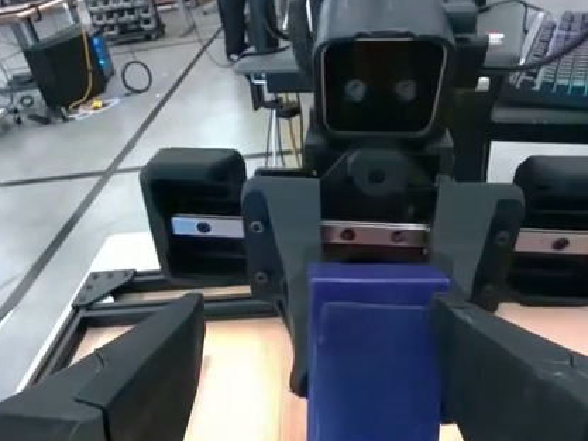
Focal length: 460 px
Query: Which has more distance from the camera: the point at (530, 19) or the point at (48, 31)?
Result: The point at (48, 31)
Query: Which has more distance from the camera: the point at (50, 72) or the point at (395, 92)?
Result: The point at (50, 72)
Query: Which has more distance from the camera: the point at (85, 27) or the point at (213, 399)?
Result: The point at (85, 27)
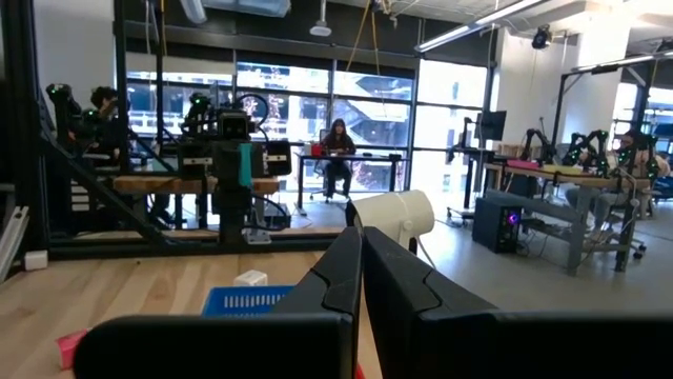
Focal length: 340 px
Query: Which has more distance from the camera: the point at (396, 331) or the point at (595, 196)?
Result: The point at (595, 196)
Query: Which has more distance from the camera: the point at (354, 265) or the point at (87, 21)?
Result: The point at (87, 21)
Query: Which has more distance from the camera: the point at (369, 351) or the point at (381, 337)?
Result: The point at (369, 351)
